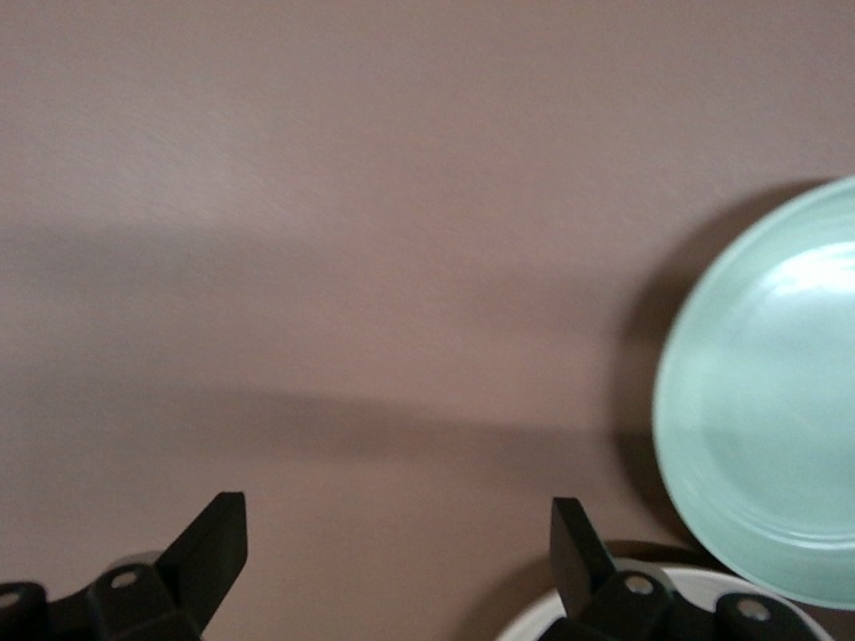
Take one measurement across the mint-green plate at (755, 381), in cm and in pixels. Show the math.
True span ≈ 16.3 cm
Edge pixels: (754, 226), (754, 581)
Span in the image = 581 − 226 = 355 px
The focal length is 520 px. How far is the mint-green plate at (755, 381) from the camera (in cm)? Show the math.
Depth = focal length × true span / span in the image = 520 × 16.3 / 355 = 23.9 cm
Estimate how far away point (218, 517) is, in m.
0.132
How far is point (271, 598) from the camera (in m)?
0.276
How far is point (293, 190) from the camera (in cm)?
24.1
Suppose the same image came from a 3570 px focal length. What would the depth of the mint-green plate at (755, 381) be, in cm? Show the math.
Depth = focal length × true span / span in the image = 3570 × 16.3 / 355 = 163.9 cm
